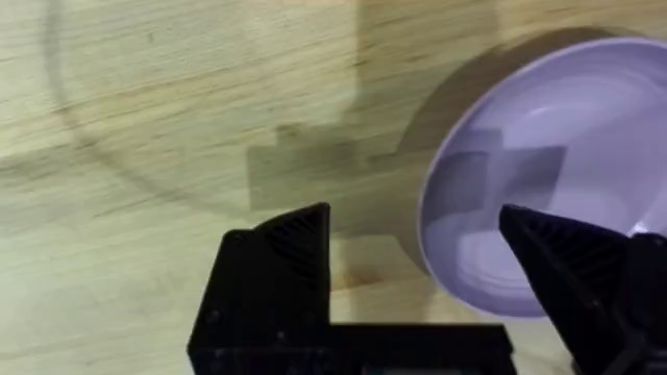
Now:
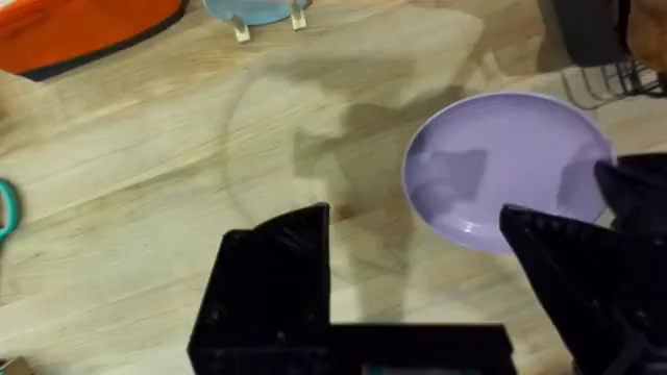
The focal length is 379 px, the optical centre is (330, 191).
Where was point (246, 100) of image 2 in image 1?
[167, 16]
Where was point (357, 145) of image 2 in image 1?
[420, 161]
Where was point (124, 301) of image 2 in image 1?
out of view
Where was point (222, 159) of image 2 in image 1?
[109, 152]
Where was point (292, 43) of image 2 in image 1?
out of view
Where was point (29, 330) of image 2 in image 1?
out of view
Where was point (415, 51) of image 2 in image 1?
out of view
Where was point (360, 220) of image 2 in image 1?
[388, 289]
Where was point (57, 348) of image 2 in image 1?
out of view
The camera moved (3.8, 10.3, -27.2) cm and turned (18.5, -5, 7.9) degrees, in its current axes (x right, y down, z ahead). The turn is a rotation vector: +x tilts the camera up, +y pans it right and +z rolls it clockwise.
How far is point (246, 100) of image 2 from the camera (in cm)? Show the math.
In image 1: (167, 16)
Lens distortion: small
With the camera's turn undone = (167, 16) rotated by (-18.5, 5, -7.9) degrees = (204, 171)
Shift in y = 171 − 100 = 71 px
Pixels from centre = 171 − 191 = -20 px
Depth = (focal length × move down − pixels from centre × move ahead) ÷ shift = (379 × 10.3 − (-20) × (-27.2)) ÷ 71 = (3903.7 − 544) ÷ 71 = 3359.7 ÷ 71 = 47.3 cm
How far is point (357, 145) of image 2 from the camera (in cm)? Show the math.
In image 1: (420, 161)
Lens distortion: small
With the camera's turn undone = (420, 161) rotated by (-18.5, 5, -7.9) degrees = (462, 270)
Shift in y = 270 − 145 = 125 px
Pixels from centre = 270 − 191 = 79 px
Depth = (focal length × move down − pixels from centre × move ahead) ÷ shift = (379 × 10.3 − 79 × (-27.2)) ÷ 125 = (3903.7 − (-2148.8)) ÷ 125 = 6052.5 ÷ 125 = 48.4 cm
